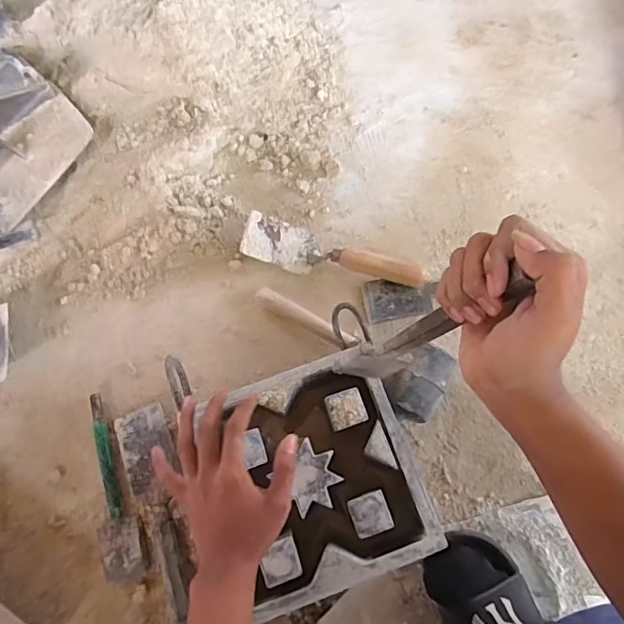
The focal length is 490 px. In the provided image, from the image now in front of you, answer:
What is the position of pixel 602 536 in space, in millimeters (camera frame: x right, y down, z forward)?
(177, 137, 295)

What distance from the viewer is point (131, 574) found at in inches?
24.40

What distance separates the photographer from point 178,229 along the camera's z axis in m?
0.750

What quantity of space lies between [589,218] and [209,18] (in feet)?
2.158

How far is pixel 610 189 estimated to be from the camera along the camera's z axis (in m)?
0.759

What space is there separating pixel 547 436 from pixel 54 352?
676 millimetres

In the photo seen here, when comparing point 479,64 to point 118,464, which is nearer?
point 118,464

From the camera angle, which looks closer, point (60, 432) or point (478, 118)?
point (60, 432)

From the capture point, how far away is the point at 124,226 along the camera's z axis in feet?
2.453

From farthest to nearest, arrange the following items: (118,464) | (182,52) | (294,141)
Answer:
(294,141)
(182,52)
(118,464)

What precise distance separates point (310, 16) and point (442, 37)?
0.247 meters

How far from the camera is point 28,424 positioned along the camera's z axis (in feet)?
2.304

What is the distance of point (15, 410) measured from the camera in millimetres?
709

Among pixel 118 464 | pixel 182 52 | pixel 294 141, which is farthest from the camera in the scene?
pixel 294 141

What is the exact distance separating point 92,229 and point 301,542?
548 mm

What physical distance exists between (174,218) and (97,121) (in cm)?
20.4

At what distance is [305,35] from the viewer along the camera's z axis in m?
0.888

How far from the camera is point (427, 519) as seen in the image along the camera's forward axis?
19.84 inches

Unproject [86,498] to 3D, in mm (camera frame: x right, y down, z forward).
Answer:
(-301, 250, 660)

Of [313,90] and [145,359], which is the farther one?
[313,90]

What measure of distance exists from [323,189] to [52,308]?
0.453m

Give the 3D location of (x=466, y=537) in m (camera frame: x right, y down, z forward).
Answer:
(0.190, 0.278, 0.598)

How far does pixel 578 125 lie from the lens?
795mm
